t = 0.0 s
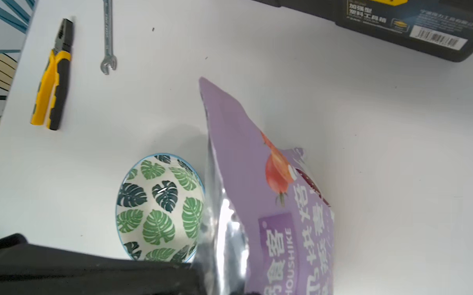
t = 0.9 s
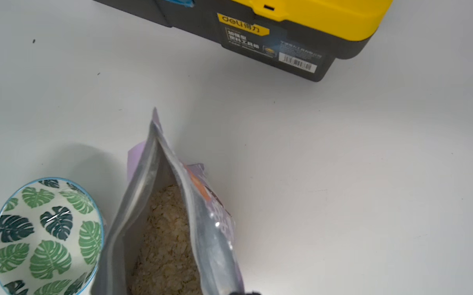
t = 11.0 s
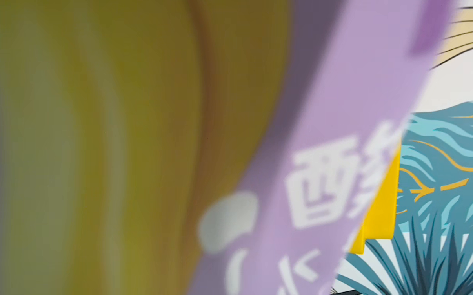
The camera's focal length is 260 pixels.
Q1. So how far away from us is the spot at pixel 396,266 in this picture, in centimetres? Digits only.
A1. 52

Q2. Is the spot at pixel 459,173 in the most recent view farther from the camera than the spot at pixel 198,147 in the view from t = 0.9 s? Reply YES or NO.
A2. YES.

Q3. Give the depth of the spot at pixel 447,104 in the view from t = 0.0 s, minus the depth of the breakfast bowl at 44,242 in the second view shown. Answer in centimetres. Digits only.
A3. -6

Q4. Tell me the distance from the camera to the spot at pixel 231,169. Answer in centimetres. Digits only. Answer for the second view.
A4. 32

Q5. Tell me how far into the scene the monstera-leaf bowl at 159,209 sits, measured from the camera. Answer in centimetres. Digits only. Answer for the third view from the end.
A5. 35

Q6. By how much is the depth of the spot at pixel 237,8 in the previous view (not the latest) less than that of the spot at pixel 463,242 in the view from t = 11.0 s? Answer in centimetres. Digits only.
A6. 23

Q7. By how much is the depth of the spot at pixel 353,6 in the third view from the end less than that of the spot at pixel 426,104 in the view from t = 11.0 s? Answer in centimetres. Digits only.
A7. 18

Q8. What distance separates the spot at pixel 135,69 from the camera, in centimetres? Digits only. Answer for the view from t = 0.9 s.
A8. 35

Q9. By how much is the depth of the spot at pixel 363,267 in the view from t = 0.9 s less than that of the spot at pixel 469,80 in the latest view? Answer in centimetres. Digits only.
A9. 11

